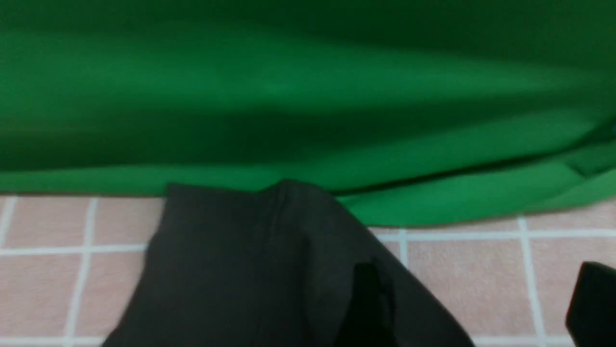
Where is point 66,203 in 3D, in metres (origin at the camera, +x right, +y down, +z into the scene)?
(-0.115, 0.010, 0.203)

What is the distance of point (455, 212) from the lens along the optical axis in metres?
0.186

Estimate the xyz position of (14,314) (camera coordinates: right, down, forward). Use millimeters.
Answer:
(-127, 56, 184)

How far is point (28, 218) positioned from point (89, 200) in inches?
1.14

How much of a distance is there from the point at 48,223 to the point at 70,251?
0.020 metres

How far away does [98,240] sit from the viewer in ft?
0.627

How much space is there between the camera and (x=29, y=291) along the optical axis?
18.6 cm

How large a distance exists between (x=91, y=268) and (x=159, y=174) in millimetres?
49

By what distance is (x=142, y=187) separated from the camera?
0.675 feet

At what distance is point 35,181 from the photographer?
206 mm

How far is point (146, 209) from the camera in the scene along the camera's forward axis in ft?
0.634

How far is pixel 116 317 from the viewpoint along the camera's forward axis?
0.590ft

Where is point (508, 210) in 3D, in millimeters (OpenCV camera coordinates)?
(79, 12, 181)

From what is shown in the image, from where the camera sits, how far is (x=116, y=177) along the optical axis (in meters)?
0.203

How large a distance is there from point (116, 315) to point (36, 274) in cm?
4.2

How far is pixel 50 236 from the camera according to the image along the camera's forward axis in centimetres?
19.5

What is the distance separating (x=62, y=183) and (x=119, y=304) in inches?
2.60
